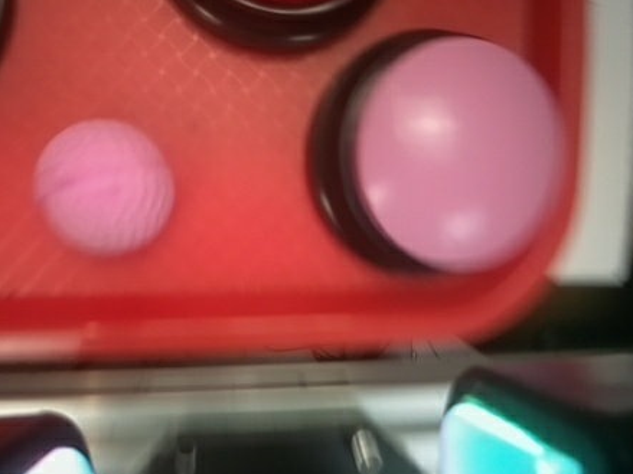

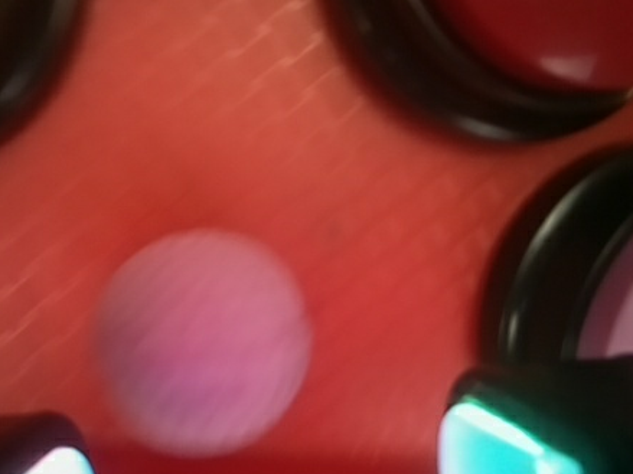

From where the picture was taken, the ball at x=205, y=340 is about 0.11 metres away.
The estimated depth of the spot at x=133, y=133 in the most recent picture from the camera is 0.10 metres.
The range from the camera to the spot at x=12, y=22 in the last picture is 0.08 metres.
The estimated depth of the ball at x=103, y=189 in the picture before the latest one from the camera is 0.13 metres.
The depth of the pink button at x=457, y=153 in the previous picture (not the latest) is 0.15 metres.
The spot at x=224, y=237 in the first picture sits 0.17 metres from the camera.
